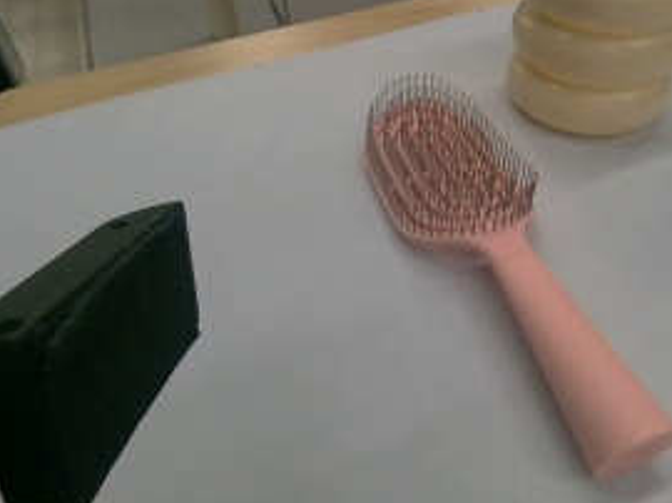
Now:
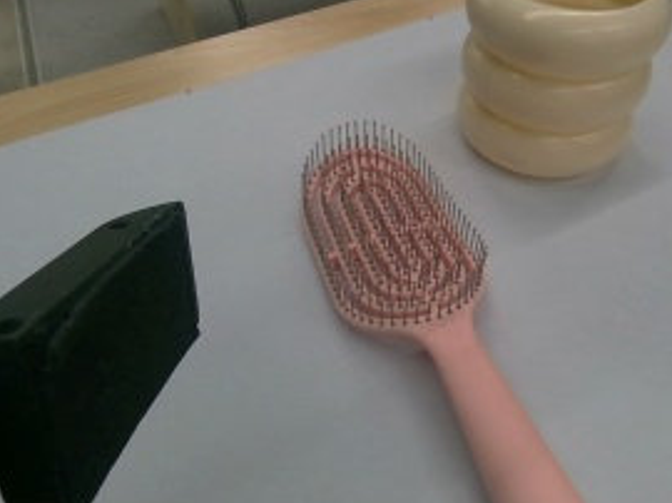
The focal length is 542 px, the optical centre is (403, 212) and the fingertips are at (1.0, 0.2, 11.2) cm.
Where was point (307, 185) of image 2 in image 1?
[370, 131]
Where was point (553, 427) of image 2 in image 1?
[605, 327]
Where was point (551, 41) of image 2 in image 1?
out of view
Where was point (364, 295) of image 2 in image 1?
[424, 216]
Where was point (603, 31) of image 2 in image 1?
out of view
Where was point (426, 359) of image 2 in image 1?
[481, 271]
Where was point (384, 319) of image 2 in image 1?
[443, 232]
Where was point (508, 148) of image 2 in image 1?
[556, 106]
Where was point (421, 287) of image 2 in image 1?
[476, 208]
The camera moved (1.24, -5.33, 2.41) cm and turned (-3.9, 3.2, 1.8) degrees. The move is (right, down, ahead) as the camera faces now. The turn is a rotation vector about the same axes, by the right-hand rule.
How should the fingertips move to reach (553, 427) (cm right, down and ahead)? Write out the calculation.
Same point in image 1: (605, 327)
Lens distortion: small
Without the rotation = (605, 327) rotated by (3.9, -3.2, -1.8) degrees = (572, 281)
Disparity in y = 281 - 427 = -146 px
Pixels from centre = 281 - 212 = 69 px
Depth = (focal length * move down - pixels from centre * move ahead) / disparity = (542 * (-5.33) - 69 * 2.41) / (-146) = (-2888.86 - 166.29) / (-146) = -3055.15 / (-146) = 20.9 cm
Right of the camera = (x - centre x) * depth / focal length = (553 - 403) * 20.9 / 542 = 5.8 cm
Down from the camera = (y - centre y) * depth / focal length = (427 - 212) * 20.9 / 542 = 8.3 cm
Offset = (right, down, depth) - fingertips = (5.8, 8.3, 20.9) - (1.0, 0.2, 11.2) = (4.8, 8.1, 9.7) cm
Between the fingers? no
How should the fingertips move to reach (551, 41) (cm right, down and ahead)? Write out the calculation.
Same point in image 1: out of view, so can't triangulate
Depth ≈ 24.8 cm
Right of the camera = (x - centre x) * depth / focal length = (551 - 403) * 24.8 / 542 = 6.8 cm
Down from the camera = (y - centre y) * depth / focal length = (41 - 212) * 24.8 / 542 = -7.8 cm
Offset = (right, down, depth) - fingertips = (6.8, -7.8, 24.8) - (1.0, 0.2, 11.2) = (5.8, -8.0, 13.6) cm
Between the fingers? no
